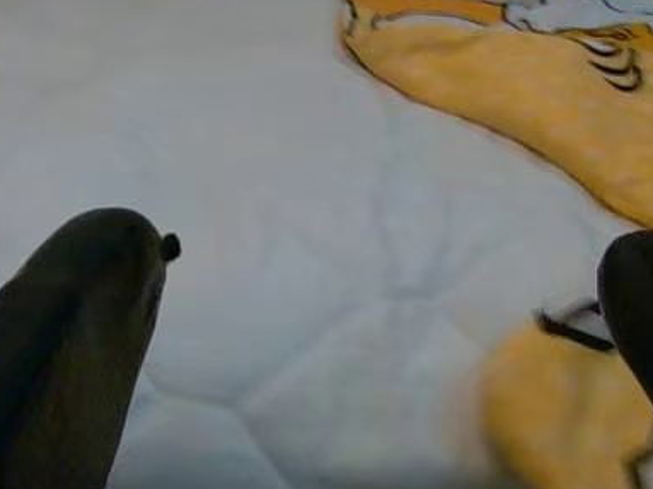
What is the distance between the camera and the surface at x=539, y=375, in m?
Somewhere near 0.306 metres.
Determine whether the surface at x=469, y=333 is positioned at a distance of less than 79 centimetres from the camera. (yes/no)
yes
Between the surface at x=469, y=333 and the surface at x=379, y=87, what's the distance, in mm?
Just about 248 millimetres.
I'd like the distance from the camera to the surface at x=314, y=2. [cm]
The camera is 69.2 centimetres from the surface at x=314, y=2.
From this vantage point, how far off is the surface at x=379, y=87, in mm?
It's 521 millimetres away.
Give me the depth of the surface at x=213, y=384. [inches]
Roughly 12.6 inches.
